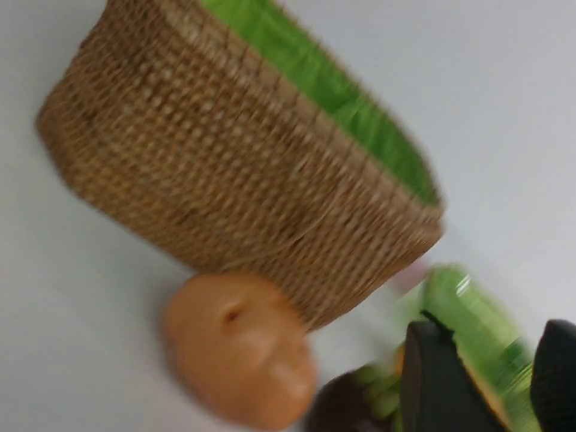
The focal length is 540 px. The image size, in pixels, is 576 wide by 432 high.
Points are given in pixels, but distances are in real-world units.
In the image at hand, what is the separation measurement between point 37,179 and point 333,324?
0.290m

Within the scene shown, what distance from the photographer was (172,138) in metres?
0.283

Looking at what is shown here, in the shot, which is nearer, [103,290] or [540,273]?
[103,290]

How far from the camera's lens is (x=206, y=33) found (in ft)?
0.867

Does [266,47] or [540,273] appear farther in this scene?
[540,273]

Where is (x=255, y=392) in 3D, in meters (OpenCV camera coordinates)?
(-0.016, 0.086, 0.264)

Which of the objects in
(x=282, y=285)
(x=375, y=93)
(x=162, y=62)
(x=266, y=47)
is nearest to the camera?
(x=162, y=62)

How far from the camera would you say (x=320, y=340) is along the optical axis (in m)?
0.464

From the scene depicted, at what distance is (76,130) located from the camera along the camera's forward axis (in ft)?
1.021

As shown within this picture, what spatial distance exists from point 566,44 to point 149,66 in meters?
0.630

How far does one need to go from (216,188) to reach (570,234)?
722mm

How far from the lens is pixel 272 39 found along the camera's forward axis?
428 millimetres

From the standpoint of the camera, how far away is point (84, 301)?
28.7cm

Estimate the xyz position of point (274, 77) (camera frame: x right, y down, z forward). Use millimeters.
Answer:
(-7, -71, 277)

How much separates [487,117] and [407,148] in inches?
15.07

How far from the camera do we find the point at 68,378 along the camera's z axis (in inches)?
9.88

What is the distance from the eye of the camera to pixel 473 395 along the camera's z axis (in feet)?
0.273

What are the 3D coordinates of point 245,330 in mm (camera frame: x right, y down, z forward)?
(-21, 57, 268)

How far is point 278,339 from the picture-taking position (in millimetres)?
279

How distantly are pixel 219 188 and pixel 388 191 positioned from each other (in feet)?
0.322

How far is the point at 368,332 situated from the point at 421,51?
1.296ft

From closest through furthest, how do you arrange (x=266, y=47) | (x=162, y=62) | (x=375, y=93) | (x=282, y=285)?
(x=162, y=62), (x=282, y=285), (x=266, y=47), (x=375, y=93)
